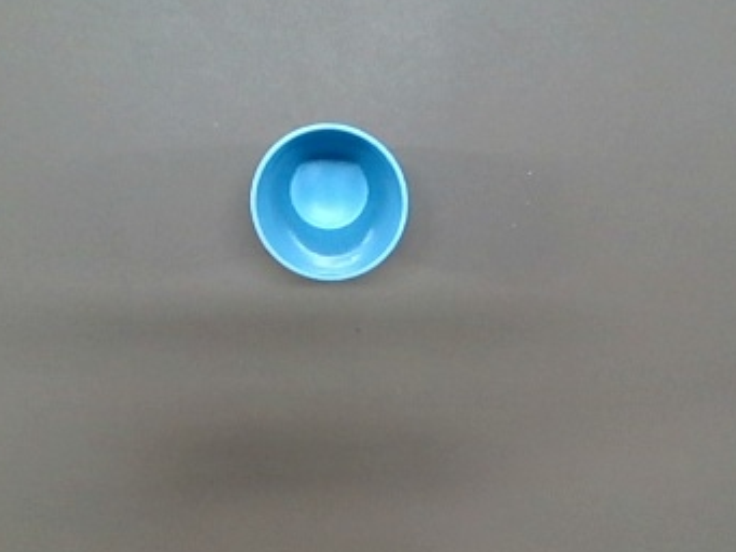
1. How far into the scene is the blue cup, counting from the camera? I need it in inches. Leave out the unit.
20.1
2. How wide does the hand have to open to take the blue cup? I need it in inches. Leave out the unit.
3.5
